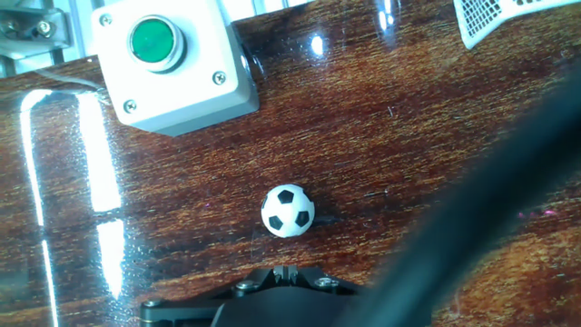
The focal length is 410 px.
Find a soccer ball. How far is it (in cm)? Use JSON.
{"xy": [287, 212], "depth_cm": 26.0}
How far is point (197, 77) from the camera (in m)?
0.227
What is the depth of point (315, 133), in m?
0.295
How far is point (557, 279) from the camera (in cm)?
27.7
